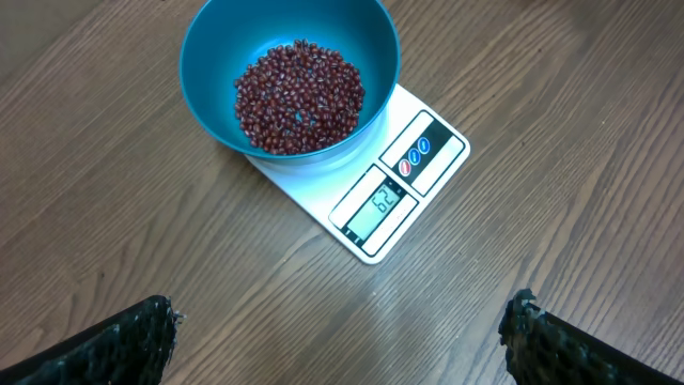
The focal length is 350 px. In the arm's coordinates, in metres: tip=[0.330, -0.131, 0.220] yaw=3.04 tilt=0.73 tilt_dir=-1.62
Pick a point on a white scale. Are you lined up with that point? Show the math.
White scale: at (367, 190)
Spot straight below the gripper: (353, 299)
Error right in the image ≈ 0.012 m
Error up in the image ≈ 0.095 m
Image right, in the arm's axes = (cos(yaw), sin(yaw)) = (cos(3.04), sin(3.04)) = (-0.995, 0.101)
Image up, in the arm's axes = (-sin(yaw), cos(yaw)) = (-0.101, -0.995)
Move = error right × image right + error up × image up = 0.012 × (-0.995, 0.101) + 0.095 × (-0.101, -0.995) = (-0.022, -0.093) m
Target = tip + move = (0.330, -0.131) + (-0.022, -0.093) = (0.308, -0.224) m
Distance to move = √((-0.022)² + (-0.093)²) = 0.096 m
Lined up (within 0.02 m)? 0.096 ≥ 0.02, so no
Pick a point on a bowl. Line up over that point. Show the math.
Bowl: at (238, 28)
Spot straight below the gripper: (353, 299)
Error right in the image ≈ -0.100 m
Error up in the image ≈ 0.226 m
Image right, in the arm's axes = (cos(yaw), sin(yaw)) = (cos(3.04), sin(3.04)) = (-0.995, 0.101)
Image up, in the arm's axes = (-sin(yaw), cos(yaw)) = (-0.101, -0.995)
Move = error right × image right + error up × image up = -0.100 × (-0.995, 0.101) + 0.226 × (-0.101, -0.995) = (0.077, -0.235) m
Target = tip + move = (0.330, -0.131) + (0.077, -0.235) = (0.407, -0.366) m
Distance to move = √(0.077² + (-0.235)²) = 0.247 m
Lined up to begin with (within 0.02 m)? 0.247 ≥ 0.02, so no
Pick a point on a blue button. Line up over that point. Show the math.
Blue button: at (423, 143)
Spot straight below the gripper: (353, 299)
Error right in the image ≈ 0.065 m
Error up in the image ≈ 0.140 m
Image right, in the arm's axes = (cos(yaw), sin(yaw)) = (cos(3.04), sin(3.04)) = (-0.995, 0.101)
Image up, in the arm's axes = (-sin(yaw), cos(yaw)) = (-0.101, -0.995)
Move = error right × image right + error up × image up = 0.065 × (-0.995, 0.101) + 0.140 × (-0.101, -0.995) = (-0.079, -0.133) m
Target = tip + move = (0.330, -0.131) + (-0.079, -0.133) = (0.251, -0.264) m
Distance to move = √((-0.079)² + (-0.133)²) = 0.155 m
Lined up to begin with (within 0.02 m)? 0.155 ≥ 0.02, so no
